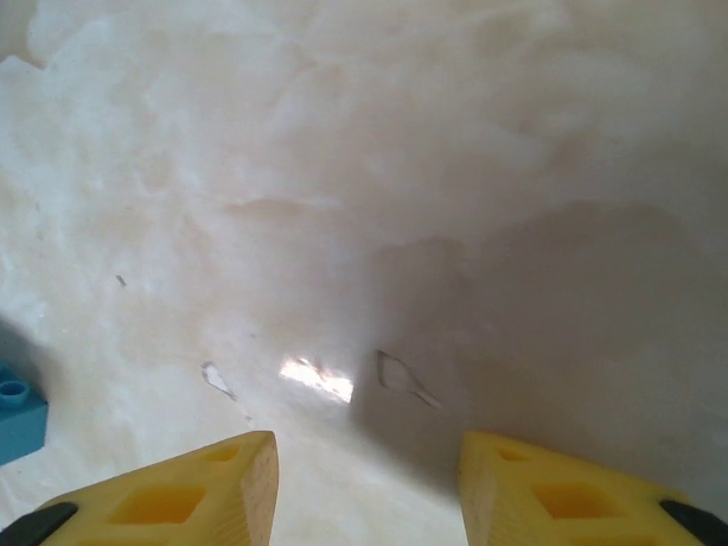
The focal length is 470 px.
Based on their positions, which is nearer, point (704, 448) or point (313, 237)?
point (704, 448)

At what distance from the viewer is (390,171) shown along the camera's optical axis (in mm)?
92

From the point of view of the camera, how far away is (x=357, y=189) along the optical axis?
9.6 cm

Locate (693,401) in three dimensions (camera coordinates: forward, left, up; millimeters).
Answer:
(74, -53, -21)

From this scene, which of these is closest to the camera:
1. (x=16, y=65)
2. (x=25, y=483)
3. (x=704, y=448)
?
(x=704, y=448)

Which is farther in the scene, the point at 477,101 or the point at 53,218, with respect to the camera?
the point at 53,218

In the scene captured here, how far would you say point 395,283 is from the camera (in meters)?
0.095

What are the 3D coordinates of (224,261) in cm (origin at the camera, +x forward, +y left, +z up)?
(11.5, 3.4, 0.3)

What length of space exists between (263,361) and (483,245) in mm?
60

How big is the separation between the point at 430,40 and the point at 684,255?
0.186 ft

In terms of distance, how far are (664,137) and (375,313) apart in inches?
2.34

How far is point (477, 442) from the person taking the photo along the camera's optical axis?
0.274 ft

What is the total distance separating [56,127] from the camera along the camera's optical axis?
13.9cm

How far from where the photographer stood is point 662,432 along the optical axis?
0.250 feet

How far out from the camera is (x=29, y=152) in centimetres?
14.6

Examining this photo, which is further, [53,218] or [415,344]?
[53,218]

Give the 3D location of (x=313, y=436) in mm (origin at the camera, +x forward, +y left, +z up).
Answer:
(109, 12, -38)

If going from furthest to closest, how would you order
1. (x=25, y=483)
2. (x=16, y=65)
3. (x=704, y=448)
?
1. (x=25, y=483)
2. (x=16, y=65)
3. (x=704, y=448)

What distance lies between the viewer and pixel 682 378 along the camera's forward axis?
74 millimetres

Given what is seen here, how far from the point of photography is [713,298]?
71mm

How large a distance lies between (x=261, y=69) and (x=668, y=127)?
0.080 meters

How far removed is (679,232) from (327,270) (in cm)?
6.5

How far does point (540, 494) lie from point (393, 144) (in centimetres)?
6.6
